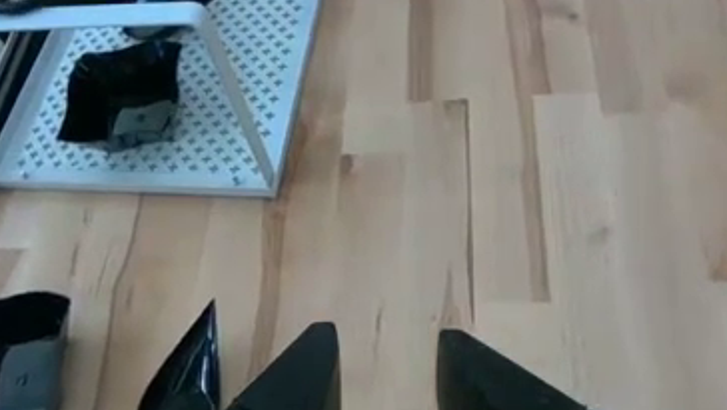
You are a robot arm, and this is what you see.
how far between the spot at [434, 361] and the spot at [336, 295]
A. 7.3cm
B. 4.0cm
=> A. 7.3cm
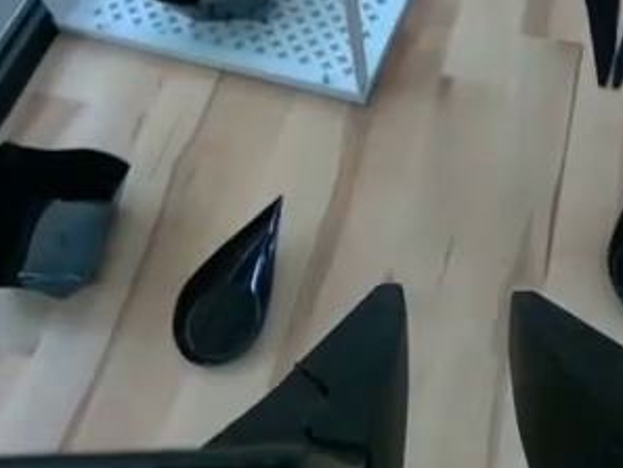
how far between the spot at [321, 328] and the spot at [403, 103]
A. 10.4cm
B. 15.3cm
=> B. 15.3cm
